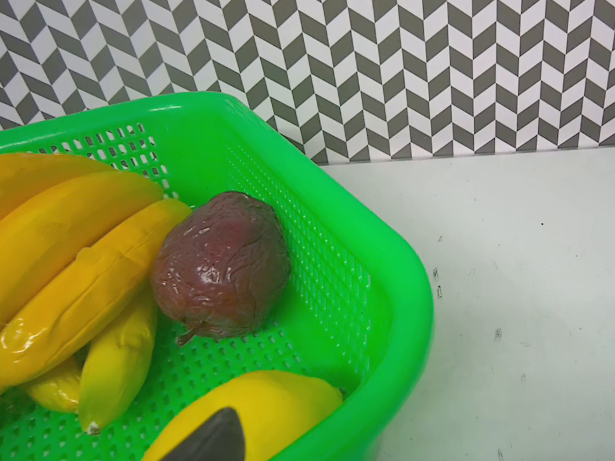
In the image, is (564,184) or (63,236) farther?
(564,184)

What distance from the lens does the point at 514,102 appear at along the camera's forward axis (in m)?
0.408

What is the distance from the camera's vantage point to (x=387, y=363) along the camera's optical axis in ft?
0.476

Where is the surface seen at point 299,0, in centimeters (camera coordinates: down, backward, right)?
(-21.0, -41.7, -0.5)

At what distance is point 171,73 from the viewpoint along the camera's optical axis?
493 millimetres

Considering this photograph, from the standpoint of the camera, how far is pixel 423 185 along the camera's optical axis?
1.319 ft

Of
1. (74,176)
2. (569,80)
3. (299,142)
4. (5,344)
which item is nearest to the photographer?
(5,344)

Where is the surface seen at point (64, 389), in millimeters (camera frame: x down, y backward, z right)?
(75, -276, -117)

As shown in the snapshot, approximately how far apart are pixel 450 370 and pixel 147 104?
12.67 inches

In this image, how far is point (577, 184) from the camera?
34.1 cm

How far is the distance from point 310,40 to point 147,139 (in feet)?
0.564

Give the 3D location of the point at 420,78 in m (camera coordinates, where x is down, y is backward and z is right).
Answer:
(-0.150, -0.424, 0.119)

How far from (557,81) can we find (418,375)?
0.379m

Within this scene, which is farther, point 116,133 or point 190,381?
point 116,133

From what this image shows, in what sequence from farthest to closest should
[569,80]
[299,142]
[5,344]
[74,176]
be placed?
1. [299,142]
2. [569,80]
3. [74,176]
4. [5,344]

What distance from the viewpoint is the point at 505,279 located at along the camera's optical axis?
0.281 m

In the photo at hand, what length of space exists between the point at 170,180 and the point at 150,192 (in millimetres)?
81

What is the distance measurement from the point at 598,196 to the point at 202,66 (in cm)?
41.3

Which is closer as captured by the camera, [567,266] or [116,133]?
[567,266]

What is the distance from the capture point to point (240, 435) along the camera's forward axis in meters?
0.101

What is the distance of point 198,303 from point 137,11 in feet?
1.088

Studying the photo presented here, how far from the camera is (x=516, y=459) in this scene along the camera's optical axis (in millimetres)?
195

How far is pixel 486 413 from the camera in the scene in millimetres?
216
